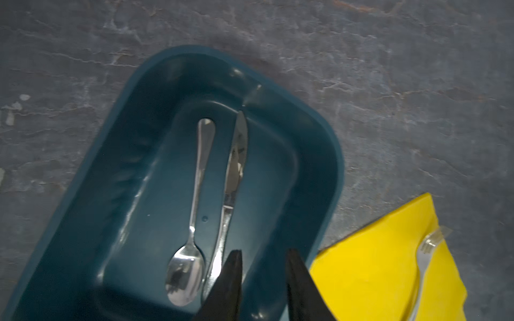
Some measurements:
### Which side of the shiny silver metal spoon at pixel (186, 265), left or right in the camera view, faces away from the fork at pixel (432, 240)?
Left

### Suppose the gripper grabbed at its current spot and missed the shiny silver metal spoon at pixel (186, 265); from the camera's view, was the miss to the left or right of the shiny silver metal spoon at pixel (186, 265)?
Right

### If the fork at pixel (432, 240) is towed to the left on screen, is it being pulled toward the knife at pixel (240, 138)?
Yes

